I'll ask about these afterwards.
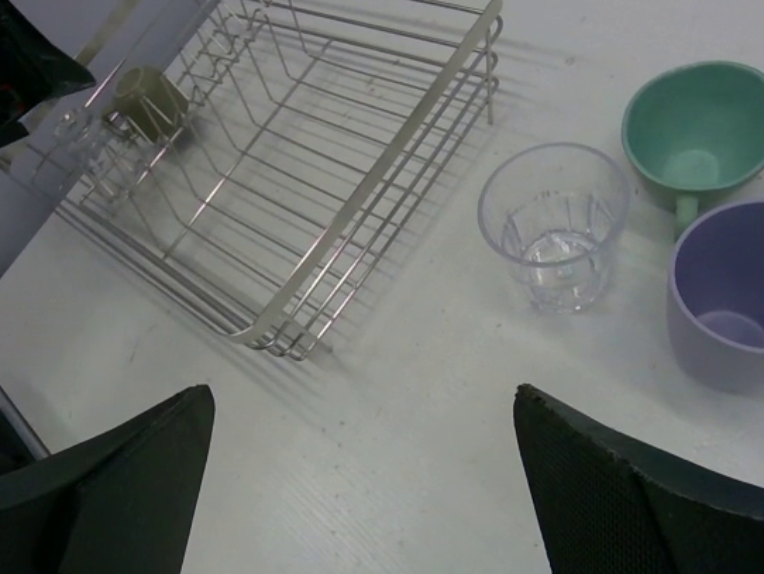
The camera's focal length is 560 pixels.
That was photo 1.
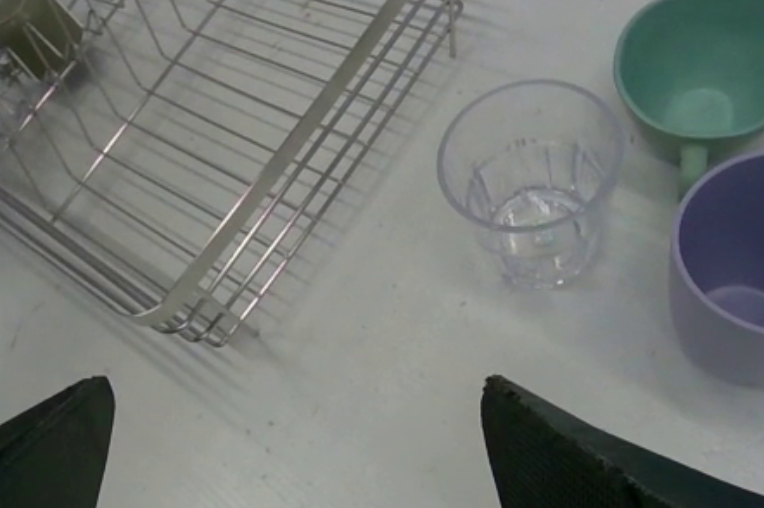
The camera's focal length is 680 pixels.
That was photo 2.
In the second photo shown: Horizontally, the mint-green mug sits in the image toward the right.
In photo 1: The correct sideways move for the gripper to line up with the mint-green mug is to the right.
